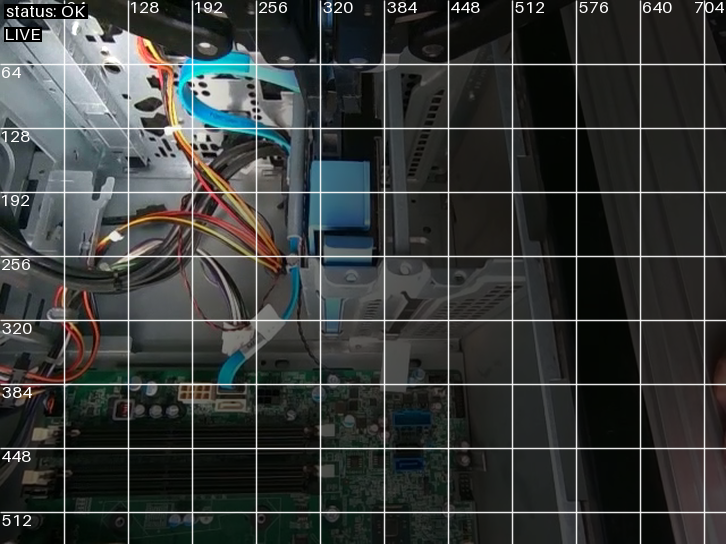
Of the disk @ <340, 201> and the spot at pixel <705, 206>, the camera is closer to the disk @ <340, 201>.
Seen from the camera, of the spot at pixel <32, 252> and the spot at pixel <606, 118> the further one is the spot at pixel <606, 118>.
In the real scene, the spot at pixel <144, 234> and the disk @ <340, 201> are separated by 21.2 centimeters, point to point.
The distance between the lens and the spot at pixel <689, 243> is 34.7 centimeters.
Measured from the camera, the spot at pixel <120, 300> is 29.6 centimeters away.
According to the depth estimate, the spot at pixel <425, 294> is 17.4 centimeters from the camera.
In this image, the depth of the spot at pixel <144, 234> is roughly 31.3 centimeters.
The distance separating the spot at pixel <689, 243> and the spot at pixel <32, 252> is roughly 43.5 centimeters.
